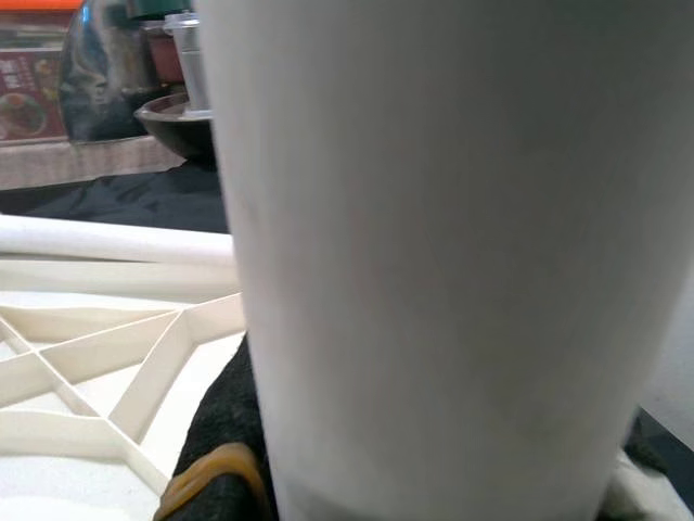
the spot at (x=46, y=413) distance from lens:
23.5 centimeters
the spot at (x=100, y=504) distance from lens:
20.3 centimeters
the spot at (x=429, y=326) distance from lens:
5.2 centimeters
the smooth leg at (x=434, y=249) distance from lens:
4.8 centimeters
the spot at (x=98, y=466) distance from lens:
22.5 centimeters
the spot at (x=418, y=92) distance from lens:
4.2 centimeters
